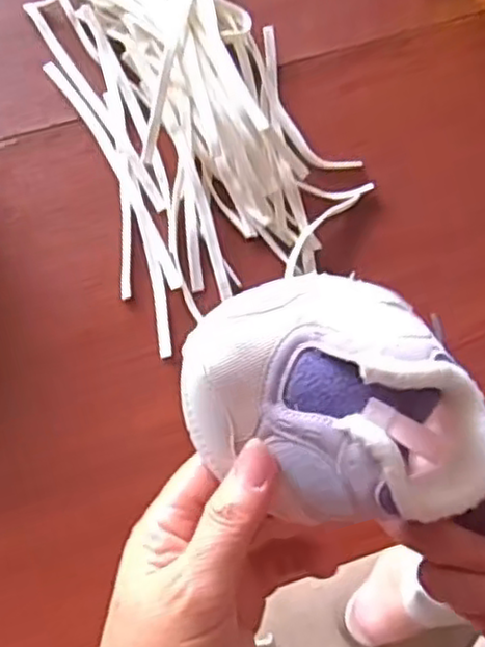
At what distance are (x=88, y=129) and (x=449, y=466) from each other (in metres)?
0.292

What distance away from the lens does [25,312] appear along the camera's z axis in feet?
1.303

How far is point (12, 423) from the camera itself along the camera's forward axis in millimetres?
378

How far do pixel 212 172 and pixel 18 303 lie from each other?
136 mm

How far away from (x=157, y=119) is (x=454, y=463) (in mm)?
265

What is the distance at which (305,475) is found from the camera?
27.4 cm

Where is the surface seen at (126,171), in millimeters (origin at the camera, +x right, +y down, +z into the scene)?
(-69, -91, 426)

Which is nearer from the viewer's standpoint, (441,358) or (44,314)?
(441,358)

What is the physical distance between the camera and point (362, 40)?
0.469 m

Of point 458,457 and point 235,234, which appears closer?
point 458,457

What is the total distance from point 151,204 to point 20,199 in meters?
0.078

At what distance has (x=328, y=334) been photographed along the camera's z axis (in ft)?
0.889

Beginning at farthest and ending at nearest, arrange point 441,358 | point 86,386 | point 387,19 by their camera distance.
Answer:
point 387,19
point 86,386
point 441,358

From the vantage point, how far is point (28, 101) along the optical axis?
17.41 inches

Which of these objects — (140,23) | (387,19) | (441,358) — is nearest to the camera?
(441,358)

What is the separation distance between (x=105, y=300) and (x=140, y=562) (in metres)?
0.171

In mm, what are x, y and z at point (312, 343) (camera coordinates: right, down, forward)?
(26, 7, 272)

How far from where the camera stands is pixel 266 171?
41.8cm

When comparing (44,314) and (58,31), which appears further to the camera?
(58,31)

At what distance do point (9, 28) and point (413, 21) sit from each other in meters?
0.264

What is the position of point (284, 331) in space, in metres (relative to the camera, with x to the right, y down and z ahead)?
(0.015, 0.003, 0.276)

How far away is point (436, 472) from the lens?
0.268 meters

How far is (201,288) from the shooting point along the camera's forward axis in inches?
16.19
